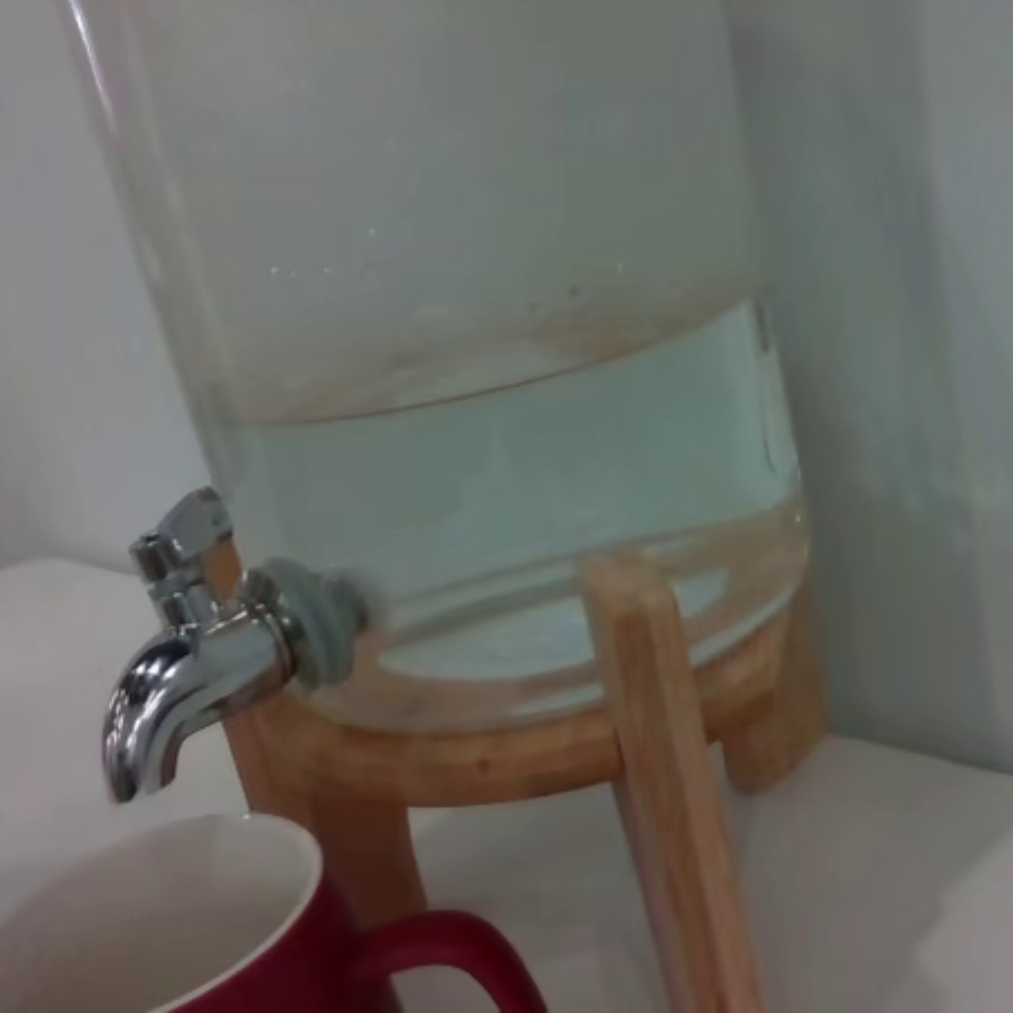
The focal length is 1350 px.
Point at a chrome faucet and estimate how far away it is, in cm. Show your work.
Position in the image: (182, 680)
Opposite edges: (144, 537), (245, 706)
Apparent size = √((245 - 144)² + (706 - 537)²) = 197 px
True size ≈ 4.4 cm
Depth = focal length × true size / apparent size = 1350 × 4.4 / 197 = 30.2 cm
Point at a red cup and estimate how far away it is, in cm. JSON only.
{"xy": [173, 933], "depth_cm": 33.0}
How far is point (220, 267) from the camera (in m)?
0.303
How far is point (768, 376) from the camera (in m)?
0.336
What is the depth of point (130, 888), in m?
0.328
